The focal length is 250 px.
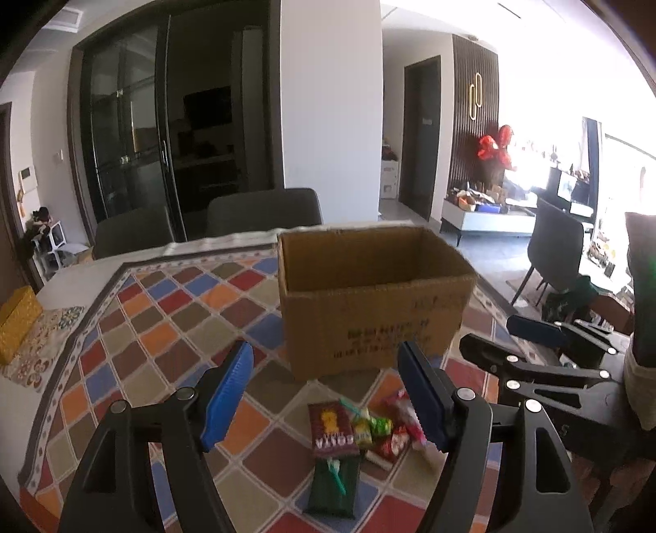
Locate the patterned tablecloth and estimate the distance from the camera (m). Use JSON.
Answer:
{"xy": [164, 320], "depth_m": 0.409}

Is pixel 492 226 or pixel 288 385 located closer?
pixel 288 385

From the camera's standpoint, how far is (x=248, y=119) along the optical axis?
4.205ft

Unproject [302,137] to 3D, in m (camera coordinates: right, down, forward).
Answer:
(-0.126, -0.789, 1.244)

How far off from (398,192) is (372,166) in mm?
2343

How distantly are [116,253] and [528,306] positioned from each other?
98.19 inches

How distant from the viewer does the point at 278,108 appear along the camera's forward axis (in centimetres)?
112.3

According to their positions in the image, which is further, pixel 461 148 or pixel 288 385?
pixel 461 148

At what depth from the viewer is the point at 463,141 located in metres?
2.027

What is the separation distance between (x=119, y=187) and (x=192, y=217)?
171.8 cm

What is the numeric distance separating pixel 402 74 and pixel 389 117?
787 mm

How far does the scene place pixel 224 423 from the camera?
0.074 m

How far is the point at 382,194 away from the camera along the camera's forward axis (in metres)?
3.539

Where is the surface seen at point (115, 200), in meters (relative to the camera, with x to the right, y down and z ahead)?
(-1.508, -0.564, 1.276)

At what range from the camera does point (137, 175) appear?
4.050 ft

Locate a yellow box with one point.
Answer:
[17, 324]

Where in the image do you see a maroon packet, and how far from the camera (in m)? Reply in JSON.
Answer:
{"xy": [331, 431], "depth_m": 0.227}

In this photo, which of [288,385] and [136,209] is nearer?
[288,385]

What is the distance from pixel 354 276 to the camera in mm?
401

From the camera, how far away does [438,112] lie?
2268mm

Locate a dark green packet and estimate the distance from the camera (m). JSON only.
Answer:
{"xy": [334, 486], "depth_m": 0.190}
